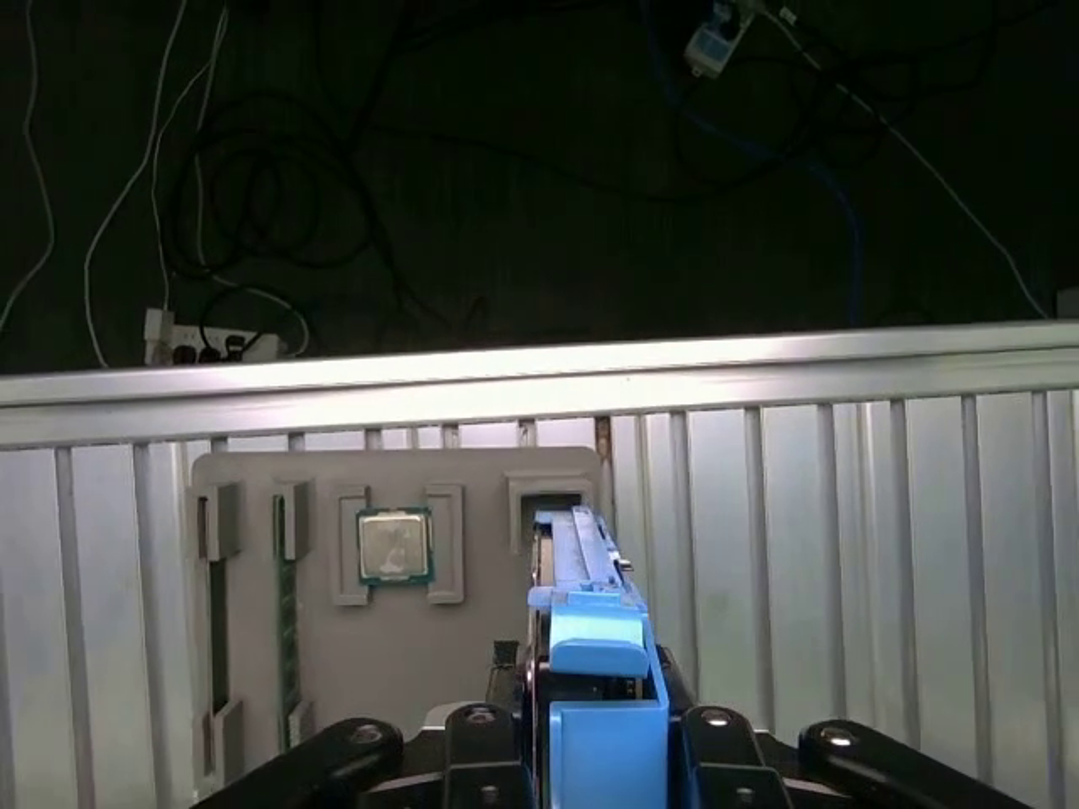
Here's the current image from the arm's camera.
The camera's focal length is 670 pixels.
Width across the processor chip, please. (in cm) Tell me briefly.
roughly 3.4 centimeters
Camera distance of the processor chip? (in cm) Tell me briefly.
Roughly 32.8 centimeters from the viewpoint.
